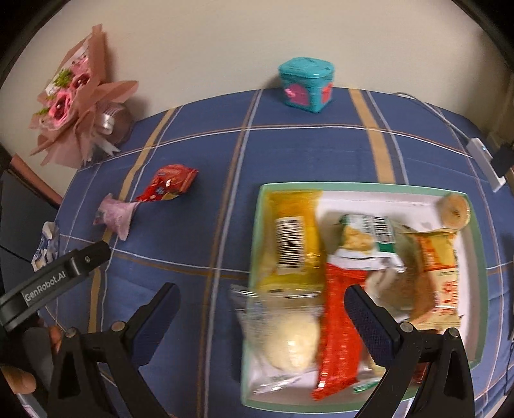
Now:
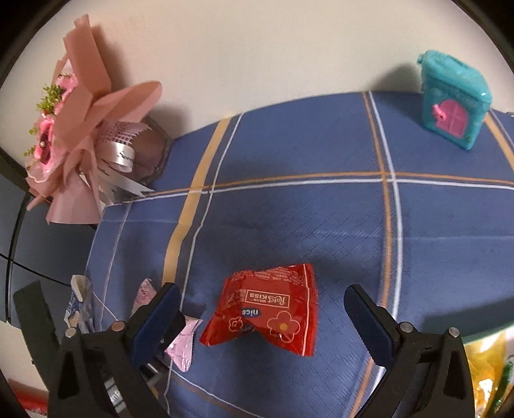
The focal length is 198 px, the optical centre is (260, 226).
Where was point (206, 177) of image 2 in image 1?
[155, 140]
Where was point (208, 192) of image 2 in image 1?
[154, 147]
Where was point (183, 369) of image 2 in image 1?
[123, 238]
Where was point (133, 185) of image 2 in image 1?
[108, 145]
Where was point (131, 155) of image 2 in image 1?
[113, 123]
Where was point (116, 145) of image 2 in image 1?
[105, 115]
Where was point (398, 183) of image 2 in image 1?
[250, 130]
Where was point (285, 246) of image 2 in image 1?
[186, 163]
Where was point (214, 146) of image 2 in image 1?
[162, 123]
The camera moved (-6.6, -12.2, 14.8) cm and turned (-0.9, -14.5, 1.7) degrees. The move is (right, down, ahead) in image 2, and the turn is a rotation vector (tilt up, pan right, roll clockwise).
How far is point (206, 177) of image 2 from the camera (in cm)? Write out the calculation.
In image 1: (155, 140)
Lens distortion: too large to triangulate
Depth ≈ 25.3 cm
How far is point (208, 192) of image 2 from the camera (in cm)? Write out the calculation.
In image 1: (154, 147)
Lens distortion: too large to triangulate
Depth ≈ 23.9 cm
